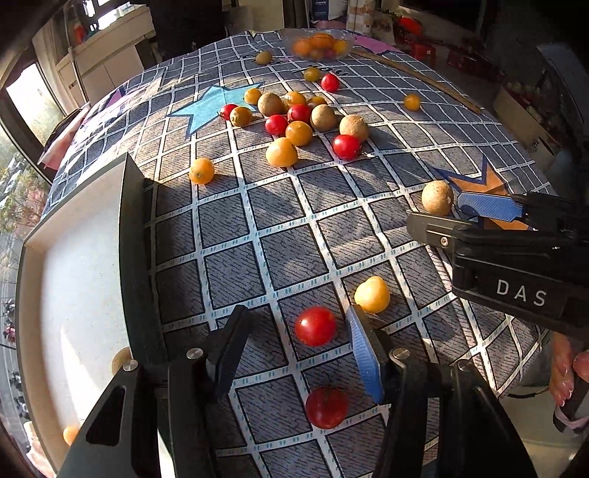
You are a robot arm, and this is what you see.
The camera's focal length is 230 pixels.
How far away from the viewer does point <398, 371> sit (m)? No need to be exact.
0.06 m.

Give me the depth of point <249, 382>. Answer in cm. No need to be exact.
11 cm.

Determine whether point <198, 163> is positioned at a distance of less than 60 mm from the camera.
No.

